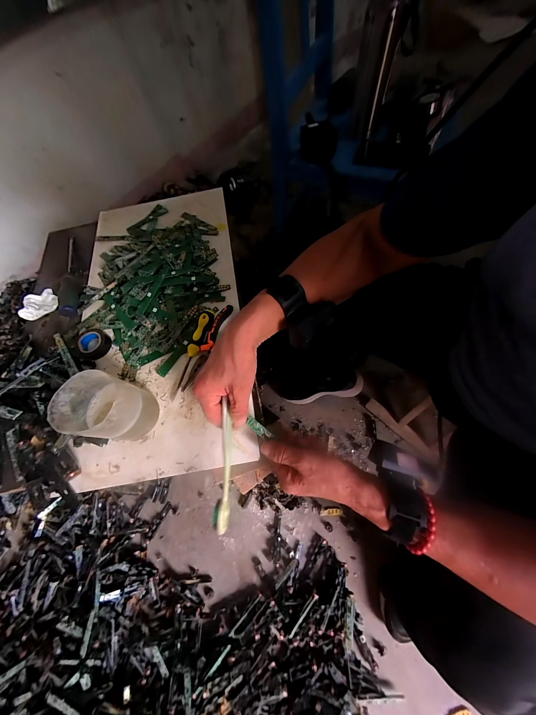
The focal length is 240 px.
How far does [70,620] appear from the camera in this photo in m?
0.550

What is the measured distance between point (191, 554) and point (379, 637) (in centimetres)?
47.9

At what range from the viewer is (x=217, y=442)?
33.0 centimetres

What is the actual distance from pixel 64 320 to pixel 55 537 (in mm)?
622

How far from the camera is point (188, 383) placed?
0.358 meters

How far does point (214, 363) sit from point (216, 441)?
127 millimetres

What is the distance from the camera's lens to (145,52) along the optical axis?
30.41 inches

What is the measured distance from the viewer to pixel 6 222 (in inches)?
32.24

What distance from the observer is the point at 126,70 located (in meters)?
0.788

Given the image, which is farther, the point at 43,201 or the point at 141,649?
the point at 43,201

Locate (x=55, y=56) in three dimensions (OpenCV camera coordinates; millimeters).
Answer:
(-629, -891, 703)

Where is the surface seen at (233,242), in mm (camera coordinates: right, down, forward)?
(-141, -473, 978)

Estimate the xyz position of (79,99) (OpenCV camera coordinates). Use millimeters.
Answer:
(-620, -851, 782)

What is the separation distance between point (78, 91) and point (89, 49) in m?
0.113

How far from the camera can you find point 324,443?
70.7 centimetres

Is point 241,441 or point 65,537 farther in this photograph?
point 65,537

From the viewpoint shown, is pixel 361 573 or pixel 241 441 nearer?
pixel 241 441

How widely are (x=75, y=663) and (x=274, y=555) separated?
472 mm

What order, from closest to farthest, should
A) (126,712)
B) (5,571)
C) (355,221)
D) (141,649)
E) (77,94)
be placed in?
(355,221) < (126,712) < (141,649) < (5,571) < (77,94)

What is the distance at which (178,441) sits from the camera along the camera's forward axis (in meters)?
0.334

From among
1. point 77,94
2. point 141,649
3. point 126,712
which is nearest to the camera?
point 126,712

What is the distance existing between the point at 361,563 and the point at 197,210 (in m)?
0.936

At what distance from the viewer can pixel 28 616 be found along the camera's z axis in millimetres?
574
